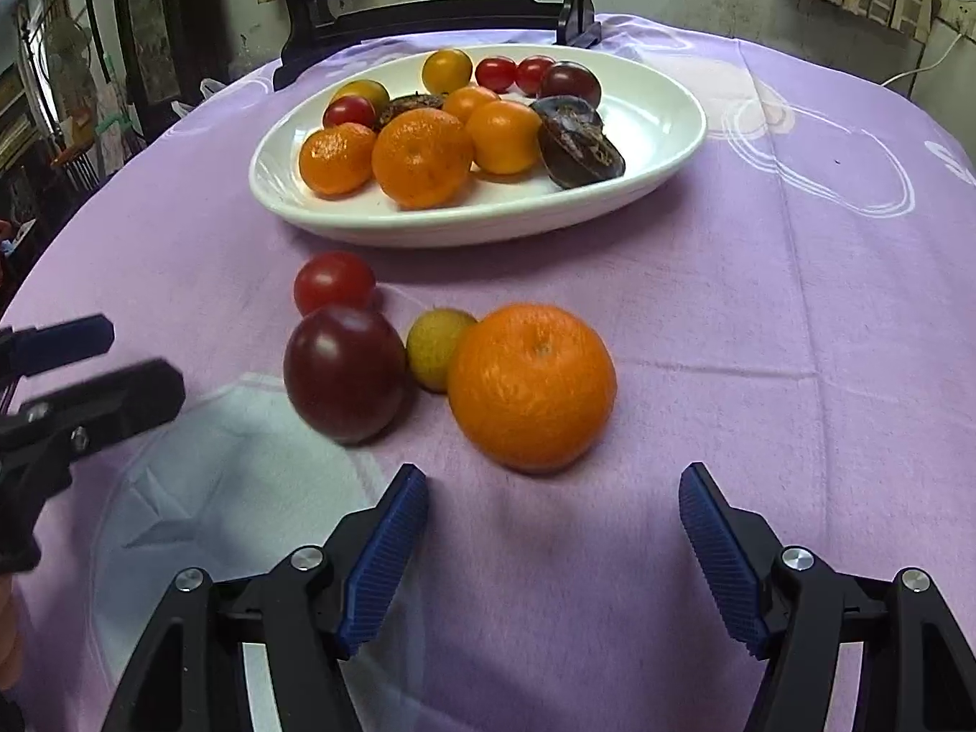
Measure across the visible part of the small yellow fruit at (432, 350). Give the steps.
Real span ≈ 2.6 cm
Opposite edges: (418, 382), (451, 308)
Span in the image = √((451 - 418)² + (382 - 308)²) = 81 px
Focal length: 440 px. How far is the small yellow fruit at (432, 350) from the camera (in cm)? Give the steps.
Depth = focal length · real span / span in the image = 440 · 2.6 / 81 = 14.1 cm
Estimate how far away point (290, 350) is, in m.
0.113
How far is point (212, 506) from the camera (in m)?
0.112
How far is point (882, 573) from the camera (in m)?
0.098
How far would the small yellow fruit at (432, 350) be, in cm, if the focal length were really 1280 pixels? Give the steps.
Depth = focal length · real span / span in the image = 1280 · 2.6 / 81 = 41.1 cm
